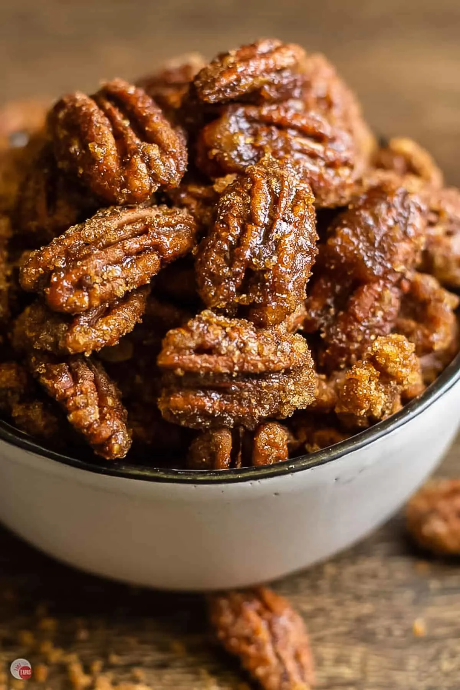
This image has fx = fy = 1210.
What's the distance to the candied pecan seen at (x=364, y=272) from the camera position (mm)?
199 mm, roughly.
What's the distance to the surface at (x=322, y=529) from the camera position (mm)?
210 mm, roughly.
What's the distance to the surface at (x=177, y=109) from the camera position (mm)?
206 mm, roughly.
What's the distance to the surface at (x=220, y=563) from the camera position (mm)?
210 mm, roughly.
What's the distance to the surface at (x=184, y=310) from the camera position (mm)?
194 mm, roughly.
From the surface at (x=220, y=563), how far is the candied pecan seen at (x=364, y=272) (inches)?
About 2.2 in.
